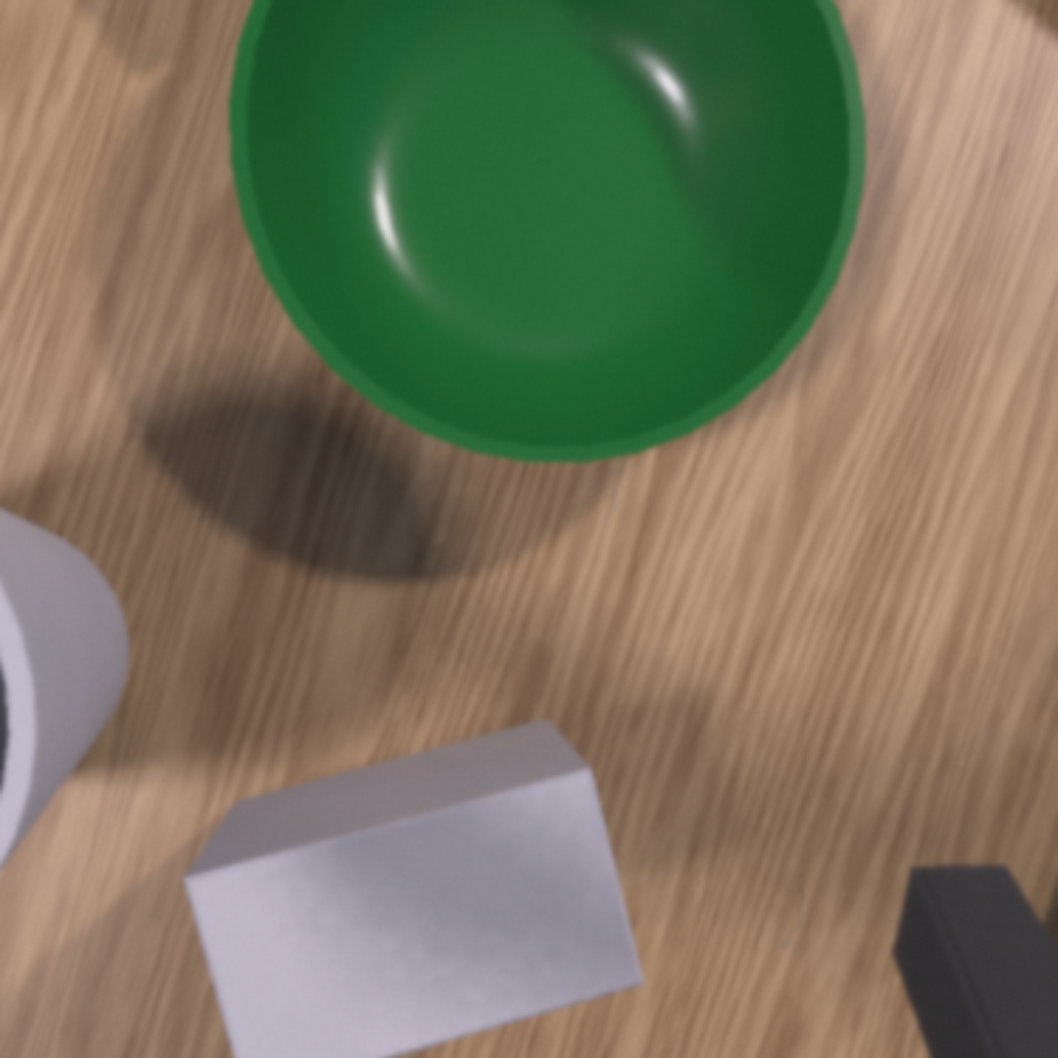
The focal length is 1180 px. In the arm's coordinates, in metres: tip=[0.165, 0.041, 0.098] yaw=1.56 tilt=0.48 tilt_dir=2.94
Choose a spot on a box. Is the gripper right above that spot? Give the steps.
Box: at (410, 907)
Spot straight below the gripper: (410, 723)
Offset right in the image ≈ -0.001 m
Offset up in the image ≈ -0.021 m
Image right, in the arm's axes = (cos(yaw), sin(yaw)) = (cos(1.56), sin(1.56)) = (0.011, 1.000)
Image up, in the arm's axes = (-sin(yaw), cos(yaw)) = (-1.000, 0.011)
Move = offset right × image right + offset up × image up = -0.001 × (0.011, 1.000) + (-0.021) × (-1.000, 0.011) = (0.021, -0.001) m
New position = tip + move = (0.165, 0.041) + (0.021, -0.001) = (0.186, 0.040) m
Distance to move = √(0.021² + (-0.001)²) = 0.021 m
Lined up (within 0.02 m)? 0.021 ≥ 0.02, so no
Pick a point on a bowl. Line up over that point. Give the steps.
Bowl: at (548, 181)
Spot straight below the gripper: (410, 723)
Offset right in the image ≈ 0.027 m
Offset up in the image ≈ 0.108 m
Image right, in the arm's axes = (cos(yaw), sin(yaw)) = (cos(1.56), sin(1.56)) = (0.011, 1.000)
Image up, in the arm's axes = (-sin(yaw), cos(yaw)) = (-1.000, 0.011)
Move = offset right × image right + offset up × image up = 0.027 × (0.011, 1.000) + 0.108 × (-1.000, 0.011) = (-0.108, 0.028) m
New position = tip + move = (0.165, 0.041) + (-0.108, 0.028) = (0.057, 0.069) m
Distance to move = √((-0.108)² + 0.028²) = 0.112 m
Already lined up (within 0.02 m)? 0.112 ≥ 0.02, so no
